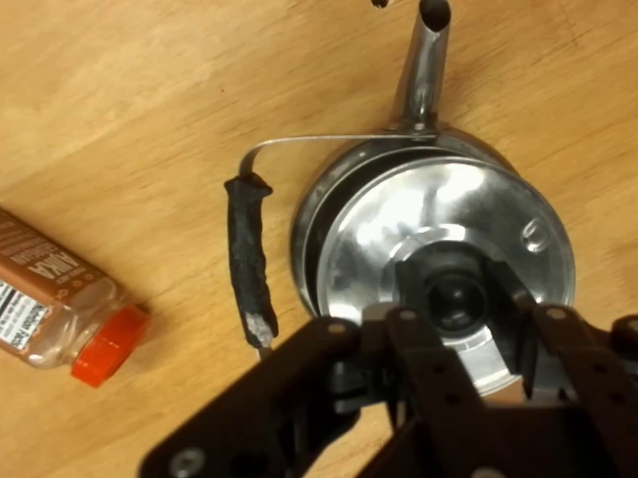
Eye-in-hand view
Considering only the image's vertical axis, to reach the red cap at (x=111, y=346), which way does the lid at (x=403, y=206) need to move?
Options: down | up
down

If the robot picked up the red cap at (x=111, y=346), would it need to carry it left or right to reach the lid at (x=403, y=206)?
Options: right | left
right

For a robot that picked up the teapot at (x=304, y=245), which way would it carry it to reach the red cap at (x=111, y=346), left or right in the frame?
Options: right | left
left

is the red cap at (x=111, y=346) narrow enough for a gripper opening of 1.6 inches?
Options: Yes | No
Yes

